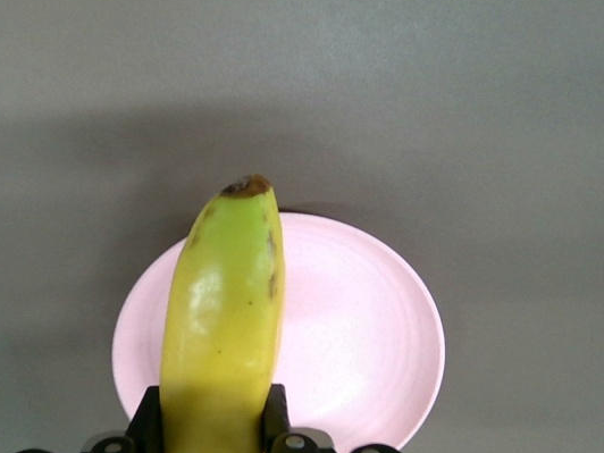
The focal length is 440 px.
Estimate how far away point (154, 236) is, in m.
0.259
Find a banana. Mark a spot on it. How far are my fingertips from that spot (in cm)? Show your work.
Where the fingertips would meet: pixel (214, 408), depth ≈ 16.4 cm
Banana: pixel (226, 288), depth ≈ 12.5 cm
Forward = object depth - fingertip depth = 12.5 - 16.4 = -3.9 cm
Right of the fingertips ≈ 0.6 cm
Down from the fingertips ≈ -4.8 cm
Straight-line distance = √(forward² + right² + down²) = √((-3.9)² + 0.6² + (-4.8)²) = 6.2 cm
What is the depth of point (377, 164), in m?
0.241
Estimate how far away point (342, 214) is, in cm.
25.1
